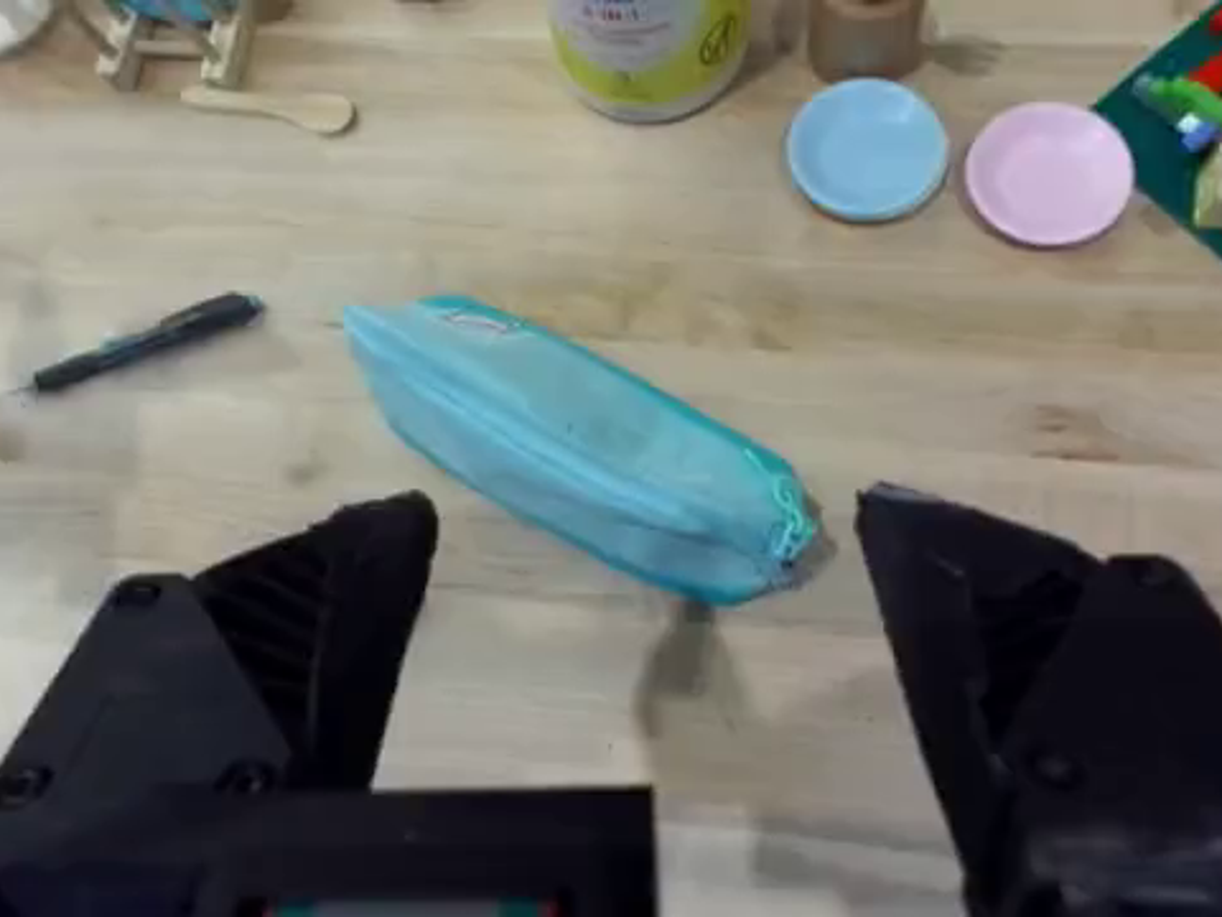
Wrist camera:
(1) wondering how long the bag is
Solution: 23.8 cm
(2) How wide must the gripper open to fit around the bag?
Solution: 8.2 cm
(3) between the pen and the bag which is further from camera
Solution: the pen
